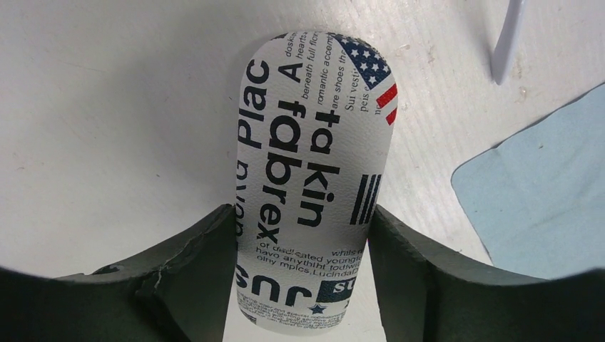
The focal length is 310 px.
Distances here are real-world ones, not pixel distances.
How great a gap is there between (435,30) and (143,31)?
0.12 m

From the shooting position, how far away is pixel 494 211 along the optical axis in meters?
0.18

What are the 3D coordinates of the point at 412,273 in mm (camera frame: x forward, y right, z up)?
(85, 28, -26)

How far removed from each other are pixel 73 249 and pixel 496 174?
0.24 meters

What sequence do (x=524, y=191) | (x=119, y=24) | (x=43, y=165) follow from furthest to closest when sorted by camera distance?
(x=524, y=191) > (x=43, y=165) > (x=119, y=24)

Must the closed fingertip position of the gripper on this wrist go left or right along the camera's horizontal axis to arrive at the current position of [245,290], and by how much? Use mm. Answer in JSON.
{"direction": "left", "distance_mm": 28}

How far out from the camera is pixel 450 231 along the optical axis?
0.19 m

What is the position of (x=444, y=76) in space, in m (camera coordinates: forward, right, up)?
(0.142, 0.062, 0.048)

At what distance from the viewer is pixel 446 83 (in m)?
0.14

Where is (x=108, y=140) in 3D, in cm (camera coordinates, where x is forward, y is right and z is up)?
(14.5, -9.6, 1.9)

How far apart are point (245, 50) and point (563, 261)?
0.779 ft

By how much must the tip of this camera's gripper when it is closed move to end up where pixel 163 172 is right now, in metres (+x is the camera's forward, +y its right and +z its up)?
(0.006, -0.072, 0.022)

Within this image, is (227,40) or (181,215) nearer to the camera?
(227,40)

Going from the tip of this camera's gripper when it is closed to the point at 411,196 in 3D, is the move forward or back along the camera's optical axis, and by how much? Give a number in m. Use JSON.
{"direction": "forward", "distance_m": 0.024}

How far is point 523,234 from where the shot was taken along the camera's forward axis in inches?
7.59

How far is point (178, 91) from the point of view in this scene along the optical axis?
0.449 feet

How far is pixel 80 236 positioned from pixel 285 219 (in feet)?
0.41

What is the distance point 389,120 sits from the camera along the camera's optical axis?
11.8cm

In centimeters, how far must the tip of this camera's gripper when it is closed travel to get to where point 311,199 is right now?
2.8

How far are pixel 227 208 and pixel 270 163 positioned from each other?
0.03 meters

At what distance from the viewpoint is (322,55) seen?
0.355 feet

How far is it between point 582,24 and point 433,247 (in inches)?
5.04

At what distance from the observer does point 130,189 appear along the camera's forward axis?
159 mm

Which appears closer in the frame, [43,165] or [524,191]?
[43,165]

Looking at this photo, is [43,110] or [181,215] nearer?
[43,110]

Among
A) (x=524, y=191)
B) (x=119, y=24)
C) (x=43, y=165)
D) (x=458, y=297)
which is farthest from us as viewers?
(x=524, y=191)

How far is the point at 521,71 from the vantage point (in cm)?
14.3
